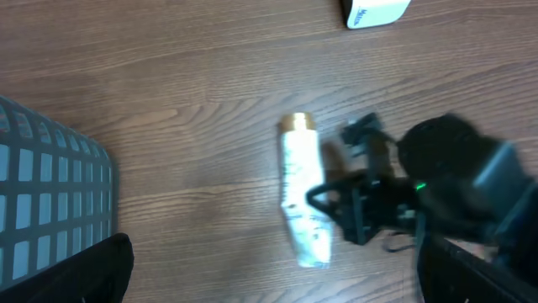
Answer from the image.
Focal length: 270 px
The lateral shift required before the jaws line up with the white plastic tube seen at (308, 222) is 50 mm right.
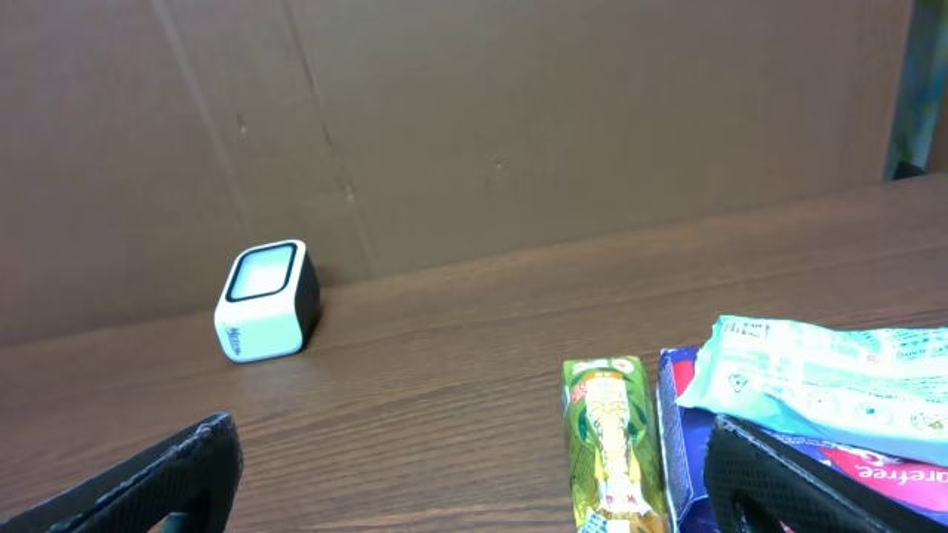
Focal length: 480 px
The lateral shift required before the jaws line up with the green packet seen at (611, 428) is 80 mm right.
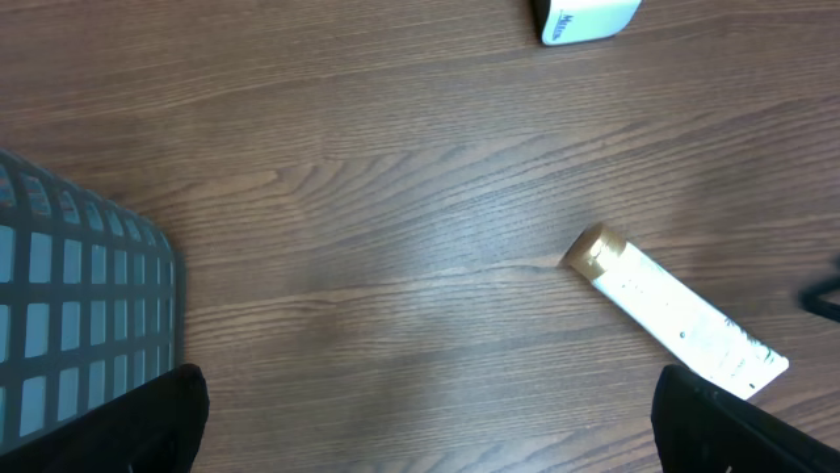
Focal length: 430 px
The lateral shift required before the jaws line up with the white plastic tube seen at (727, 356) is 255 mm right.
